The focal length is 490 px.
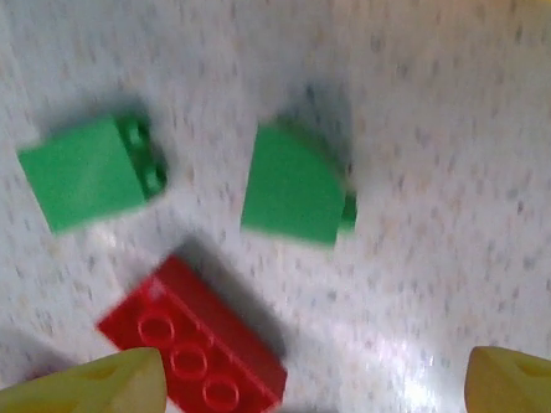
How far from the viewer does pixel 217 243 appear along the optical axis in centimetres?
18.2

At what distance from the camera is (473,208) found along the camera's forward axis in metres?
0.164

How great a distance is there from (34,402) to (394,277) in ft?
0.420

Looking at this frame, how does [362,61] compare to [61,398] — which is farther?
[362,61]

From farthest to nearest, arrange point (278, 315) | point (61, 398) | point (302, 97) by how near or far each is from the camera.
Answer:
point (278, 315) → point (302, 97) → point (61, 398)

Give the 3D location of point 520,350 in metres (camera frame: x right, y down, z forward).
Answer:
(0.091, 0.054, 0.175)

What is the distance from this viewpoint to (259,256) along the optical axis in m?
0.181

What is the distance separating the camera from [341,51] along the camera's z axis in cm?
15.7

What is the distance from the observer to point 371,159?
0.541 feet

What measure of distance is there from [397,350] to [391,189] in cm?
6.3

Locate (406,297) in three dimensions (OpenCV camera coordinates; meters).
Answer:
(0.048, 0.033, 0.177)

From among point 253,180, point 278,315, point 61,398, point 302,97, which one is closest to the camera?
point 61,398

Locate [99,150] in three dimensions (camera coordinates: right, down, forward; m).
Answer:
(-0.058, -0.018, 0.163)

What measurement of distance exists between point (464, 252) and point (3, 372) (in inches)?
7.67

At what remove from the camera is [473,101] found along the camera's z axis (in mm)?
155

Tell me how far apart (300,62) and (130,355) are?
0.357 ft

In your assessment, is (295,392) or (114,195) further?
(295,392)

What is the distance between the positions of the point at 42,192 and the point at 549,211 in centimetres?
17.3

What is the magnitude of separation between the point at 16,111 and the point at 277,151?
0.345 feet

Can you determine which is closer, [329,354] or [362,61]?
[362,61]

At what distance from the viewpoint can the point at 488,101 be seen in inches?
6.05

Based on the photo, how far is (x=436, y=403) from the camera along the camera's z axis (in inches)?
7.34

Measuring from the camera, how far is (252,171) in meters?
0.140
